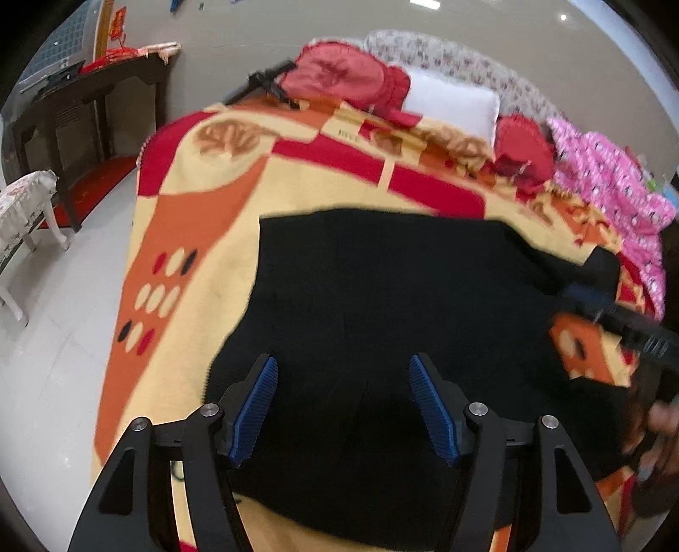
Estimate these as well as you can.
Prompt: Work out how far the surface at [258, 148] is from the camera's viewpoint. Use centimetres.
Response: Depth: 32.5 centimetres.

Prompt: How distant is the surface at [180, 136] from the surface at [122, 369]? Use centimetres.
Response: roughly 47.4 centimetres

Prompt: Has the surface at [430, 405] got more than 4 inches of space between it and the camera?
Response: No

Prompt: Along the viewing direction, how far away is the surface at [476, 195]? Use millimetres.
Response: 312 millimetres from the camera.

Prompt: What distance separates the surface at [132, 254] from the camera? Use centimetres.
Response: Roughly 35.3 centimetres.

